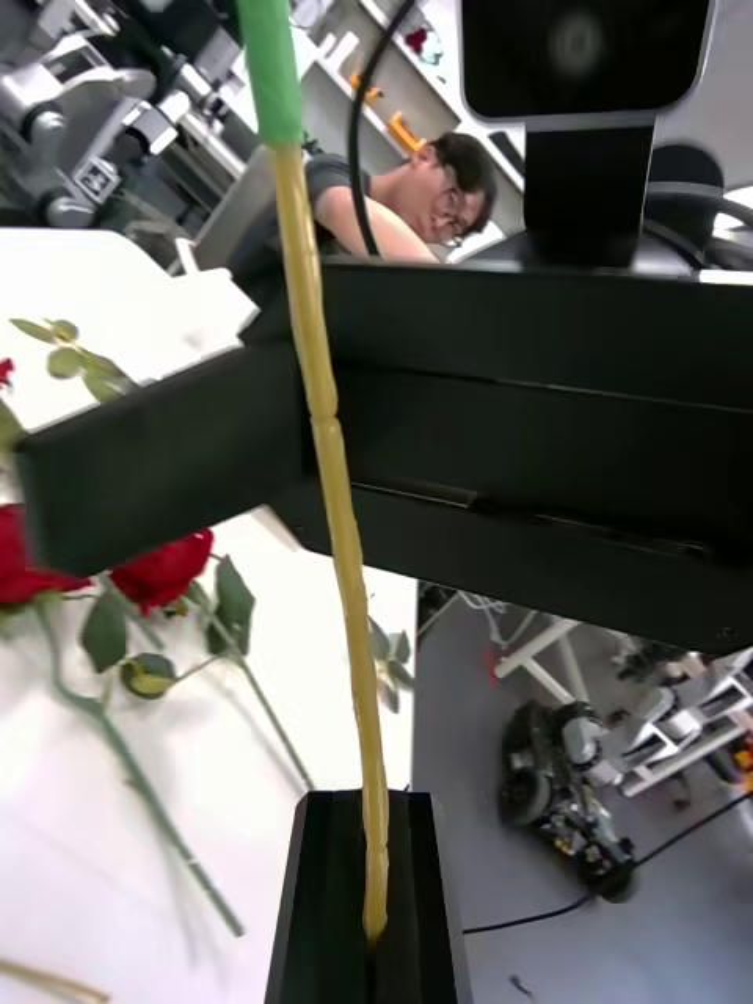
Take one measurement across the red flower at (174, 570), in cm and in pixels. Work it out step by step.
Actual span ≈ 7.0 cm
Opposite edges: (126, 594), (208, 555)
Span in pixels = sqrt((208 - 126)^2 + (594 - 555)^2) = 91 px
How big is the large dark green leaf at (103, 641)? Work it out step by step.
Actual span ≈ 5.1 cm
Opposite edges: (103, 592), (103, 670)
Span in pixels = 670 - 592 = 78 px
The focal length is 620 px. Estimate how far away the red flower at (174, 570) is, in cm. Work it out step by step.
Depth = focal length * actual span / span in pixels = 620 * 7.0 / 91 = 47.7 cm
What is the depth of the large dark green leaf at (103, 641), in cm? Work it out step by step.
Depth = focal length * actual span / span in pixels = 620 * 5.1 / 78 = 40.5 cm
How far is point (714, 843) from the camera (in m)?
3.442
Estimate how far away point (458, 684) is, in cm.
253.2
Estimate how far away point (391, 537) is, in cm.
13.4
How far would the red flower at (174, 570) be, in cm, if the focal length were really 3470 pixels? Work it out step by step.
Depth = focal length * actual span / span in pixels = 3470 * 7.0 / 91 = 266.9 cm
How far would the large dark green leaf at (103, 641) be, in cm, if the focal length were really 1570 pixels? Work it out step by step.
Depth = focal length * actual span / span in pixels = 1570 * 5.1 / 78 = 102.7 cm
